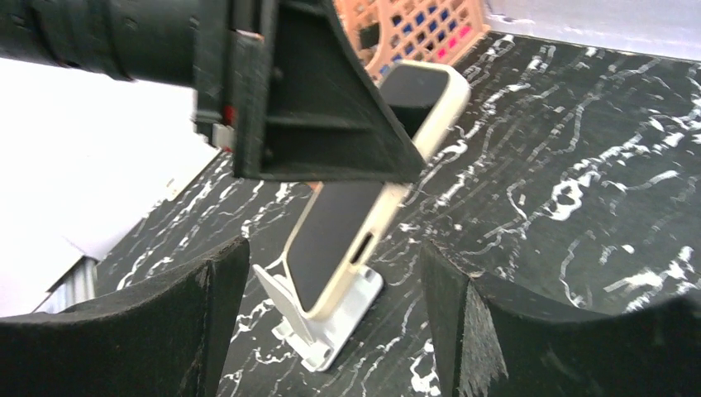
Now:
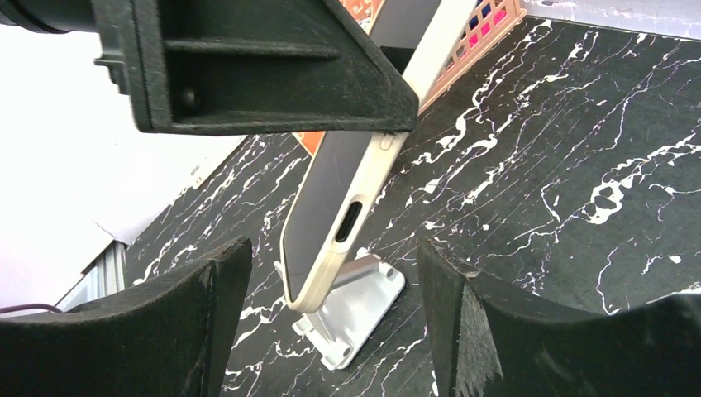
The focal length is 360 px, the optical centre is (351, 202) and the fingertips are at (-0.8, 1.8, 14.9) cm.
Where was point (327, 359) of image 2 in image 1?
[308, 361]
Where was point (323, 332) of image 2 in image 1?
[304, 335]
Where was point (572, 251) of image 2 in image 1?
[538, 245]
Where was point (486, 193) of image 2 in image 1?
[457, 195]
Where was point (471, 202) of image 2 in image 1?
[444, 204]
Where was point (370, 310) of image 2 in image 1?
[350, 311]
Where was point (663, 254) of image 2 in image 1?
[617, 244]
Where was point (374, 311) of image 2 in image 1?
[354, 312]
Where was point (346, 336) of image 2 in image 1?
[326, 337]
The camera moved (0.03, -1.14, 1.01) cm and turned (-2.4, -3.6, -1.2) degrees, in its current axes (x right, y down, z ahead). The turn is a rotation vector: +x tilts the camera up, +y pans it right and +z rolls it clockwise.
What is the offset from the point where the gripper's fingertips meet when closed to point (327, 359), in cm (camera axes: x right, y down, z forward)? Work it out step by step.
In image 1: (308, 361)
Lens distortion: small
With the camera's turn undone = (308, 361) rotated by (2.4, 3.6, 1.2) degrees = (328, 342)
Disparity in y = 342 - 359 = -17 px
Pixels from centre = 342 - 202 = 140 px
Depth = (focal length * move down - pixels from centre * move ahead) / disparity = (360 * (-1.14) - 140 * 1.01) / (-17) = (-410.4 - 141.4) / (-17) = -551.8 / (-17) = 32.5 cm
Right of the camera = (x - centre x) * depth / focal length = (327 - 351) * 32.5 / 360 = -2.2 cm
Down from the camera = (y - centre y) * depth / focal length = (359 - 202) * 32.5 / 360 = 14.2 cm
From the fingertips = (right, down, depth) - fingertips = (-2.2, 14.2, 32.5) - (-0.8, 1.8, 14.9) = (-1.4, 12.4, 17.6) cm
If I closed now, would that point be between the fingertips? no
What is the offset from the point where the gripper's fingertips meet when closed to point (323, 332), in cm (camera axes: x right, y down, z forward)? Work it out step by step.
In image 1: (304, 335)
Lens distortion: small
With the camera's turn undone = (304, 335) rotated by (2.4, 3.6, 1.2) degrees = (325, 317)
Disparity in y = 317 - 332 = -15 px
Pixels from centre = 317 - 202 = 115 px
Depth = (focal length * move down - pixels from centre * move ahead) / disparity = (360 * (-1.14) - 115 * 1.01) / (-15) = (-410.4 - 116.15) / (-15) = -526.55 / (-15) = 35.1 cm
Right of the camera = (x - centre x) * depth / focal length = (323 - 351) * 35.1 / 360 = -2.7 cm
Down from the camera = (y - centre y) * depth / focal length = (332 - 202) * 35.1 / 360 = 12.7 cm
From the fingertips = (right, down, depth) - fingertips = (-2.7, 12.7, 35.1) - (-0.8, 1.8, 14.9) = (-1.9, 10.9, 20.2) cm
If I closed now, would that point be between the fingertips? no
